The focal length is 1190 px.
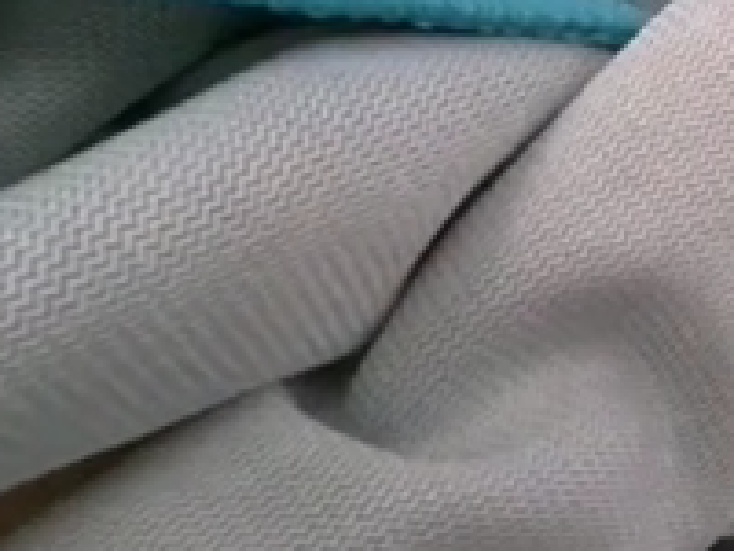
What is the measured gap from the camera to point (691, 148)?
0.095m

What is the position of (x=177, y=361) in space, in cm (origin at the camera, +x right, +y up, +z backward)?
(-1.3, -0.6, -9.0)

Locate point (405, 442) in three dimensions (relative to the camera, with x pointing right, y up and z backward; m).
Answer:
(0.003, -0.013, -0.096)

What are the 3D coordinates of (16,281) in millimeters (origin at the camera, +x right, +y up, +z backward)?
(-22, -1, -85)

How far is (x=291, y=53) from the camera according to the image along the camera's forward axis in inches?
3.80

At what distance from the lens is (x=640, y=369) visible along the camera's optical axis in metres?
0.096

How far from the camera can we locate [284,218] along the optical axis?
0.090m

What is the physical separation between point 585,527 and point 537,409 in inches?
0.40

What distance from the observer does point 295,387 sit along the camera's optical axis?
9.9 centimetres

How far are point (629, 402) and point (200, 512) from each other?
1.35 inches

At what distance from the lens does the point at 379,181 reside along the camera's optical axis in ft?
0.306

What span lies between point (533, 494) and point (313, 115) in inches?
1.29

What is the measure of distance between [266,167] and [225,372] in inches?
0.61

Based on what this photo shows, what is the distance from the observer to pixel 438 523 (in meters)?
0.090

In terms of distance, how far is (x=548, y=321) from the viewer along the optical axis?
9.5cm

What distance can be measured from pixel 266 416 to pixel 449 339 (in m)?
0.015

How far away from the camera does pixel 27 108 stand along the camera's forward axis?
97 millimetres
